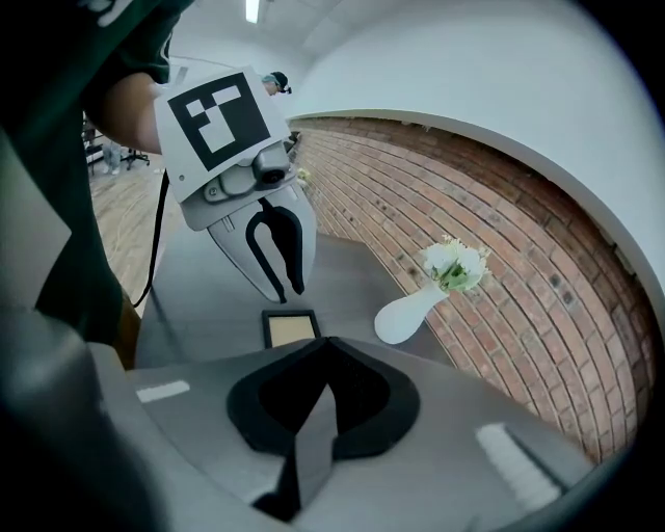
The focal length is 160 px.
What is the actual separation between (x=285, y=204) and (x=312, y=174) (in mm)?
1646

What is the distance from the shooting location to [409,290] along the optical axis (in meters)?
0.65

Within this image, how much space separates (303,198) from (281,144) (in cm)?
5.9

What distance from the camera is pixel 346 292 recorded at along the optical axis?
19.05 inches

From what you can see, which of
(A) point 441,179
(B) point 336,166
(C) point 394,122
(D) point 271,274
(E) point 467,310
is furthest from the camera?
(B) point 336,166

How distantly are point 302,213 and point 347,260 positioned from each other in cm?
49.7

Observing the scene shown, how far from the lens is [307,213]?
0.16 m

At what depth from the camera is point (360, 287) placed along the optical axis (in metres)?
0.54

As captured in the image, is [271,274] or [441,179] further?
[441,179]

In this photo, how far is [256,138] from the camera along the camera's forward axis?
84mm

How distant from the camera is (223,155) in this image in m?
0.07

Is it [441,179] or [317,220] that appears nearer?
[441,179]

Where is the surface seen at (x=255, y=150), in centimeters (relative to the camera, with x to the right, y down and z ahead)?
(-5.2, -7.5, 8.7)

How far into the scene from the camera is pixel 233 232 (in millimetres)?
114

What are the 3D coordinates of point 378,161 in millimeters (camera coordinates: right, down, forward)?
(280, -607, 842)

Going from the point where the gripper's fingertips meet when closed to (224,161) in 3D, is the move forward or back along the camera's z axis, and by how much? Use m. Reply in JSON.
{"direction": "back", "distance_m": 0.030}

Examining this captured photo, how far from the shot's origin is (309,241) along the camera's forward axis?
16.4 cm

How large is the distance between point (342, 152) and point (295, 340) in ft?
4.50

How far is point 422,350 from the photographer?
1.420 feet

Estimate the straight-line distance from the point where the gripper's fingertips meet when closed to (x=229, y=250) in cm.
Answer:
9.9

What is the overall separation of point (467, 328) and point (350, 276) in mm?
480

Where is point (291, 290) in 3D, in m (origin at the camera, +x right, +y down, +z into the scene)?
(-0.103, 0.073, 0.386)

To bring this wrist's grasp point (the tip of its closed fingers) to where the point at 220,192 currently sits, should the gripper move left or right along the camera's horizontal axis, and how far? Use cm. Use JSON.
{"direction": "left", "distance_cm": 7.6}

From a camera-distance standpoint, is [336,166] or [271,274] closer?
[271,274]

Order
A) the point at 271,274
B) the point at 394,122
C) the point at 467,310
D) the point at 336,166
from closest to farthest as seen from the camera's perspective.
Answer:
the point at 271,274 → the point at 467,310 → the point at 394,122 → the point at 336,166

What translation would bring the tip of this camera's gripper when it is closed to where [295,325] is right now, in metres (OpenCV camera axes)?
(-0.070, 0.081, 0.205)

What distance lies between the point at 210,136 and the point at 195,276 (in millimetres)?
321
